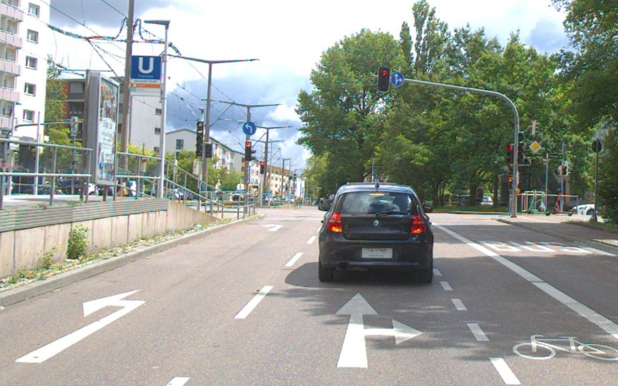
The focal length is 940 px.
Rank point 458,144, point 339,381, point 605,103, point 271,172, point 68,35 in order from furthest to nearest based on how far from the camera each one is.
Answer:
point 271,172, point 458,144, point 68,35, point 605,103, point 339,381

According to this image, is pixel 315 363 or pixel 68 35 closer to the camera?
pixel 315 363

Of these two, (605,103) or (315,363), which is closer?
(315,363)

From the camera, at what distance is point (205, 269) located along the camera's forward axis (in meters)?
15.7

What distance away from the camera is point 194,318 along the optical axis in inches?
407

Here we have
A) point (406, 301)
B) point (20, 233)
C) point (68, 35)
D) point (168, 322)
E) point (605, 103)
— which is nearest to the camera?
point (168, 322)

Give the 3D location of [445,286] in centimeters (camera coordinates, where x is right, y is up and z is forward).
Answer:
(198, -129, 1346)

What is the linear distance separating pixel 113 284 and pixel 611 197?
24.5 m

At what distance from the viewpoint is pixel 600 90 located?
84.1 ft

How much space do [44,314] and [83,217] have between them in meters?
5.29

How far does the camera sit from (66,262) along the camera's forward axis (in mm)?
14883

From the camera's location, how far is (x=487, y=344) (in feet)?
28.8

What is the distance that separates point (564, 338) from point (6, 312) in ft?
19.8

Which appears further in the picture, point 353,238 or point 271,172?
point 271,172

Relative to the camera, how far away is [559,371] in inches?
294

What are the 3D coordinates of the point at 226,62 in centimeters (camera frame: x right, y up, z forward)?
(-565, 865, 6568)

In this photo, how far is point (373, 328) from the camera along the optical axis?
31.5 feet

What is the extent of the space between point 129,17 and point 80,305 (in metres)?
31.7

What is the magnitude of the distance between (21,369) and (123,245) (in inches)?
421

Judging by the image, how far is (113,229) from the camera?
58.2 ft

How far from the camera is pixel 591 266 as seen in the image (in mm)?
16769

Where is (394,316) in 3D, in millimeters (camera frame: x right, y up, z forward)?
(968, -1341, 10616)

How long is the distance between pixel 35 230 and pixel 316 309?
4715 millimetres
